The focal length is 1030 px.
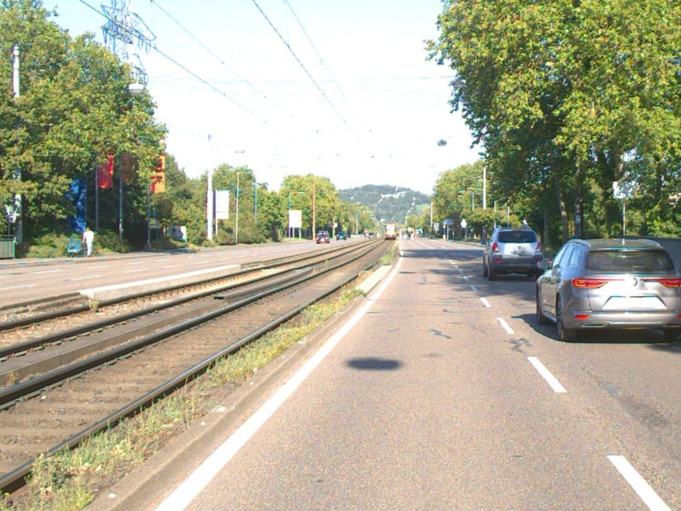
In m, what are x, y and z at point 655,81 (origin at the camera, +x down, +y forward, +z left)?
(-6.98, 42.25, -13.23)

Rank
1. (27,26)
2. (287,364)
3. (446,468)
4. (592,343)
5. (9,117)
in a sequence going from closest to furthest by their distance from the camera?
(446,468)
(287,364)
(592,343)
(9,117)
(27,26)

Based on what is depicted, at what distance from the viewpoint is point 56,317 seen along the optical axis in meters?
20.6

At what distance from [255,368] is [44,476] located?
431 cm

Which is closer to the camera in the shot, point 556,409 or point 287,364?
point 556,409

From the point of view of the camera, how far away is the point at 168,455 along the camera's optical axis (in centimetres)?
660

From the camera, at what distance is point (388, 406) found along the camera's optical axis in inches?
361

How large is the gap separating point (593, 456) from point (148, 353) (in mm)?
9145

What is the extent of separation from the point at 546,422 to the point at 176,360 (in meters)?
7.17

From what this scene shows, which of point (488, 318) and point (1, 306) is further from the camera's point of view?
point (1, 306)

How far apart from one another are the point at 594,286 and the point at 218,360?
4.96 meters

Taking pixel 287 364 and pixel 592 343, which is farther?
pixel 592 343

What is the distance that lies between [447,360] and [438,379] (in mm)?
1680

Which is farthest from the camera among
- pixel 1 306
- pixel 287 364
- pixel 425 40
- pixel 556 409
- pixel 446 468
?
pixel 425 40

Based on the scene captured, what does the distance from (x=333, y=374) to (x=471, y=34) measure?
34.7 m

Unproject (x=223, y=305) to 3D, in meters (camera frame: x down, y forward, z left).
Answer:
(1.07, 23.73, 2.60)

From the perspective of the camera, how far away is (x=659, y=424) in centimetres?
824

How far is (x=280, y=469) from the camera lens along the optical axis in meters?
6.83

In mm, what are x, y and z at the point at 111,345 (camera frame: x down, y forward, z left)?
(1273, 15859, 3373)

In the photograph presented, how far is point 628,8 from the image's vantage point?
4260cm

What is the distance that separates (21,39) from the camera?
63142 mm

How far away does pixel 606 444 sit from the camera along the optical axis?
7521mm

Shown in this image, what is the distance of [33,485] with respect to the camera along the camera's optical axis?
7.27m
